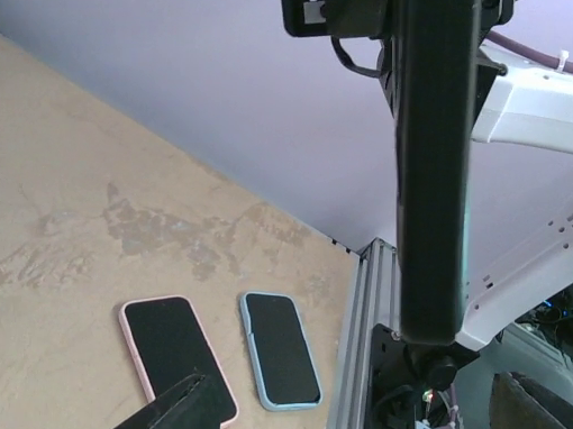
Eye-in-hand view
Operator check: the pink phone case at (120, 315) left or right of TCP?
Left.
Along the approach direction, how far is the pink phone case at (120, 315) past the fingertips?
283 mm.
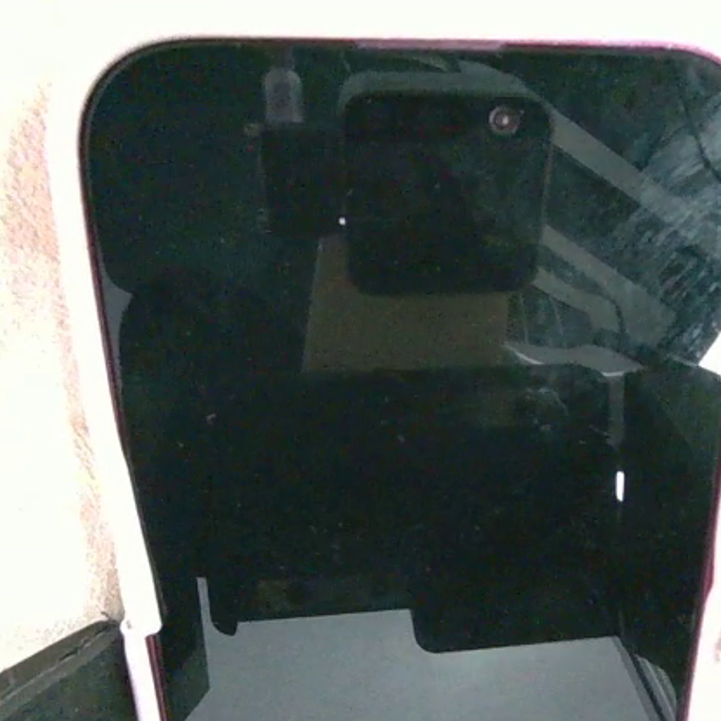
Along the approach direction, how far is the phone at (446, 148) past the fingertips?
11 mm.
